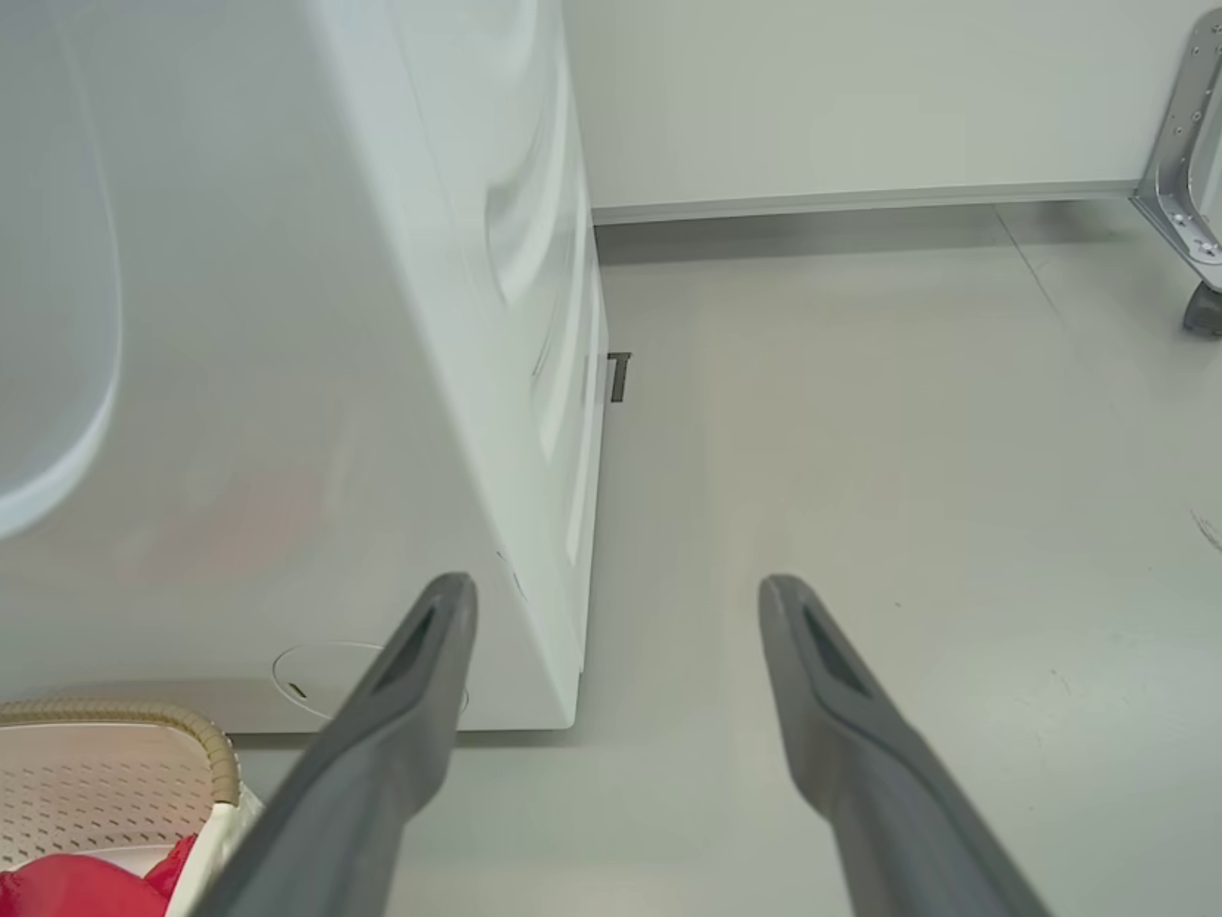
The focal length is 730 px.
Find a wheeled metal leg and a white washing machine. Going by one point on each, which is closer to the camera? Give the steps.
Wheeled metal leg: at (1213, 49), depth: about 59.0 cm
White washing machine: at (179, 395), depth: about 24.4 cm
Compare the depths: 24.4 < 59.0
Closer: white washing machine
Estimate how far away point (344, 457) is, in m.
0.263
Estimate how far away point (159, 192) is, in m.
0.191
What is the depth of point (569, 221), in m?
0.489
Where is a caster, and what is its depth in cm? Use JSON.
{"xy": [1213, 311], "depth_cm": 61.5}
